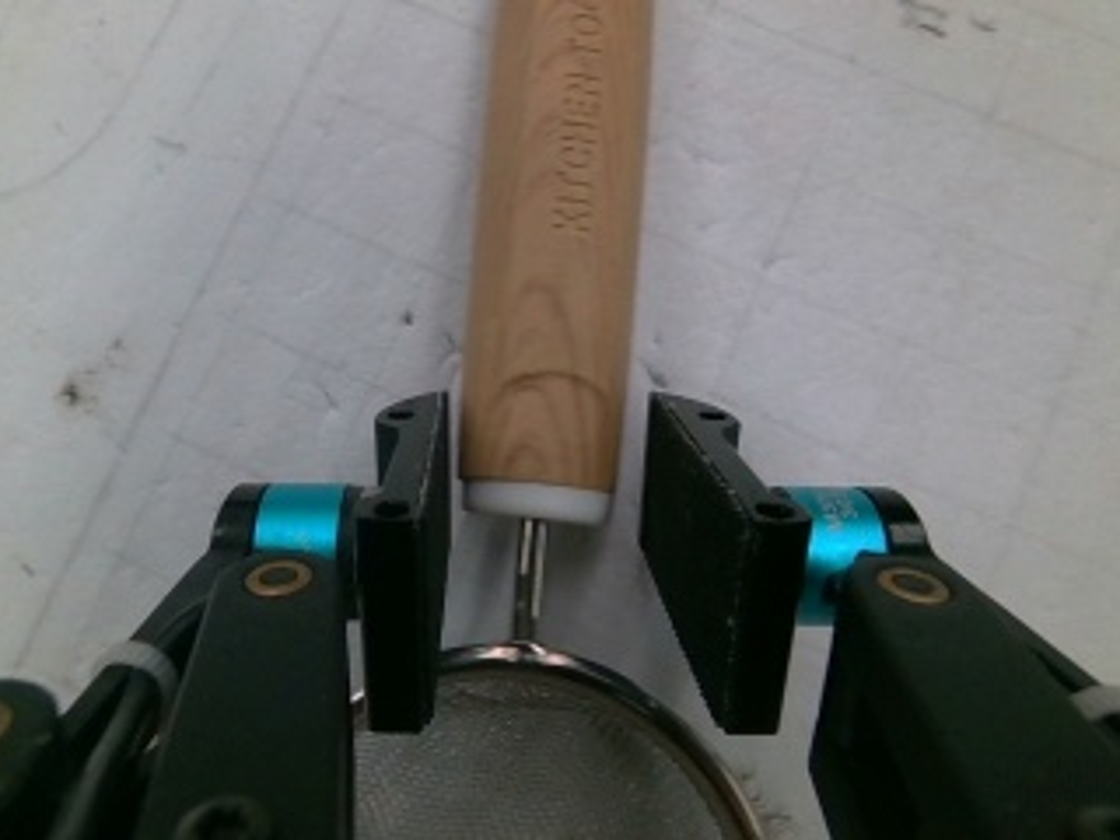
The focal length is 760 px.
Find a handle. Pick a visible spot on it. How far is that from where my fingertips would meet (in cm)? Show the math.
Where the fingertips would meet: pixel (541, 470), depth ≈ 11.4 cm
Handle: pixel (572, 57), depth ≈ 9.0 cm
Forward = object depth - fingertip depth = 9.0 - 11.4 = -2.4 cm
Right of the fingertips ≈ 0.2 cm
Down from the fingertips ≈ -5.0 cm
Total distance = sqrt(forward^2 + right^2 + down^2) = sqrt((-2.4)^2 + 0.2^2 + (-5.0)^2) = 5.5 cm
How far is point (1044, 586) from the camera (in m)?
0.11
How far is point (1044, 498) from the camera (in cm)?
11.2
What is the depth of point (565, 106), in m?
0.09
